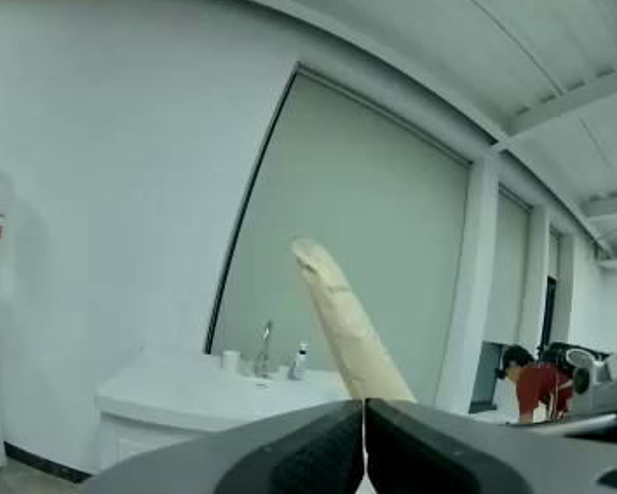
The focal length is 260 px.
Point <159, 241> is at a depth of 3.6 feet.
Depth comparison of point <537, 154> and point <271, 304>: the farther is point <537, 154>.
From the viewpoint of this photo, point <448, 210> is 5.8 feet away.
